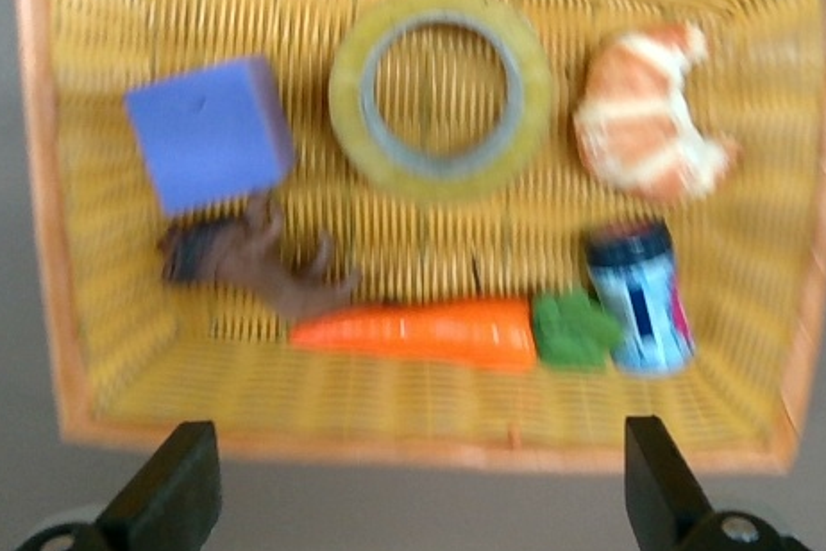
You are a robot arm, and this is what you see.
**Question:** How long does the blue can at (630, 258) measure from end to end?
**Answer:** 3.3in

**Question:** To pick up the blue can at (630, 258), how wide is it across?
**Answer:** 1.6in

**Question:** What depth does the camera see the blue can at (630, 258) at?
**Answer:** 14.9in

